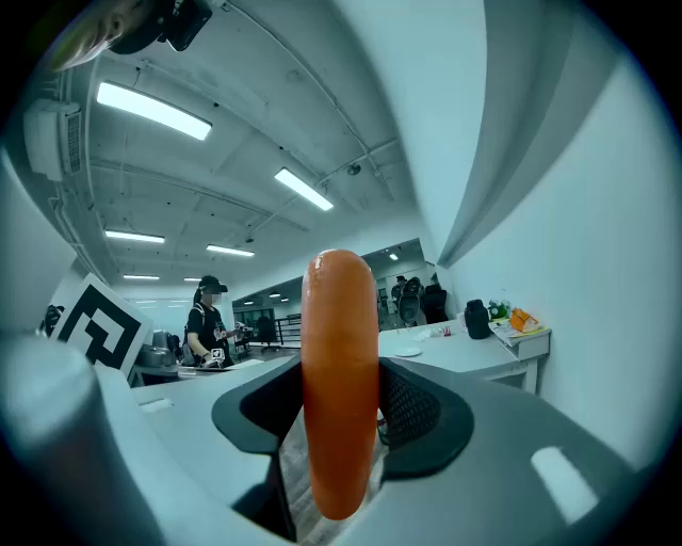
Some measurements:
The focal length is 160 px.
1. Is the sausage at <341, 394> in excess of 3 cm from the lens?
yes
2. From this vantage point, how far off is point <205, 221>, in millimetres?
3077 mm from the camera.
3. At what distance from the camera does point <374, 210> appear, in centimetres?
It's roughly 354.8 cm from the lens.
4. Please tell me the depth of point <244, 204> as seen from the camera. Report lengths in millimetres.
Its depth is about 2721 mm.
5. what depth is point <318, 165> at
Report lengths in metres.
Depth: 2.194 m.
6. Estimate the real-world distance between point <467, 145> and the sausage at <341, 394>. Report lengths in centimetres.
My estimate is 76.2 cm.
